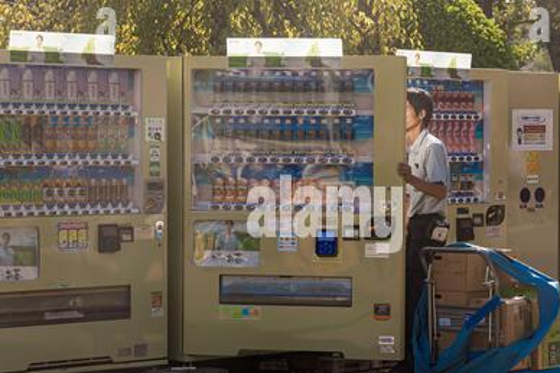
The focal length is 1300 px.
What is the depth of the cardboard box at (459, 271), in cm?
905.5
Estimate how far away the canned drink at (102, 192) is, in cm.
947.7
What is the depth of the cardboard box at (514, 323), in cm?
867.2
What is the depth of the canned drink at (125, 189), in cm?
958.6
